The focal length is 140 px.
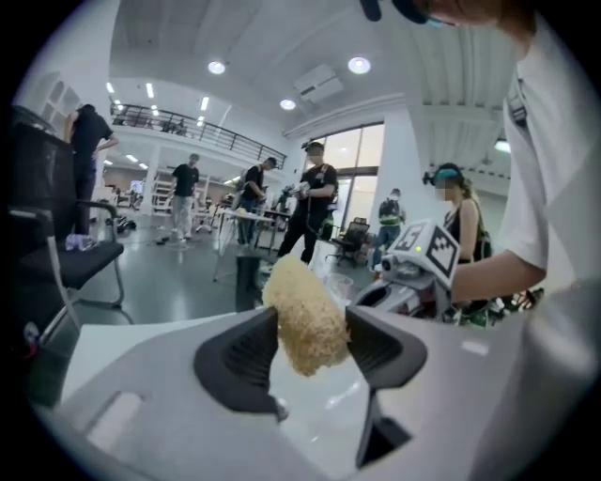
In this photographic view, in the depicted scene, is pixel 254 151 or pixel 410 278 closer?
pixel 410 278

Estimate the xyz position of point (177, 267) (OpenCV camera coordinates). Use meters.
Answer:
(-1.436, 0.326, 1.226)

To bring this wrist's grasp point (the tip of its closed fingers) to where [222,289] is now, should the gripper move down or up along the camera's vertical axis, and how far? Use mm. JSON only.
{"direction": "down", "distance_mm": 423}

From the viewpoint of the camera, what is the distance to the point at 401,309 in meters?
0.143

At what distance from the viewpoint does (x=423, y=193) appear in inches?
112.05

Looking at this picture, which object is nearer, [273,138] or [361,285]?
[361,285]

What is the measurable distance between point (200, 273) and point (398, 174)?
4.597m

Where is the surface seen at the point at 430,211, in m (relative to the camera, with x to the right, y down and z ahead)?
(2.932, -0.623, 2.752)

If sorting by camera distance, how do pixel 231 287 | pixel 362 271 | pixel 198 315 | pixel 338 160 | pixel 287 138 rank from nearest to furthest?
pixel 198 315 → pixel 231 287 → pixel 362 271 → pixel 338 160 → pixel 287 138

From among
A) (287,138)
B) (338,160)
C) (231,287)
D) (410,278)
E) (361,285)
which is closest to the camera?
(410,278)

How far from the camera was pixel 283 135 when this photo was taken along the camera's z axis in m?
6.307

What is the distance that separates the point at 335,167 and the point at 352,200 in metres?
1.588

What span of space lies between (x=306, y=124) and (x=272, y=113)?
5.813 ft

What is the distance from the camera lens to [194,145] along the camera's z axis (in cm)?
382.2

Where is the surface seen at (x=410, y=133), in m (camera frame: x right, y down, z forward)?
(2.850, -2.894, 2.888)

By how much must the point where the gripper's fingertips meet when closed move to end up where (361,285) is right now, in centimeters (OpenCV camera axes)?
(82.0, 68.8, 197.4)

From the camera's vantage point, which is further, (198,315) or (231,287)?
(231,287)

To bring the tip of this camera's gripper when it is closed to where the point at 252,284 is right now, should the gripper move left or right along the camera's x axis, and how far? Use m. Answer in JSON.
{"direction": "left", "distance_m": 0.109}

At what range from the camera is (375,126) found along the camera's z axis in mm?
4005

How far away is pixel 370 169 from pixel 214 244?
15.810 ft

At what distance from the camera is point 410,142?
9.608 feet

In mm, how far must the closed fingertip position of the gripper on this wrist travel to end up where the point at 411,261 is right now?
144

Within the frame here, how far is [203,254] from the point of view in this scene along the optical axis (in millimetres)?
1777

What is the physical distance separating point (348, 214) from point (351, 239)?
178.3 cm

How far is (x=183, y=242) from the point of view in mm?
1948

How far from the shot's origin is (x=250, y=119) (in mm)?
5072

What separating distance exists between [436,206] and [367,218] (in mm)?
1978
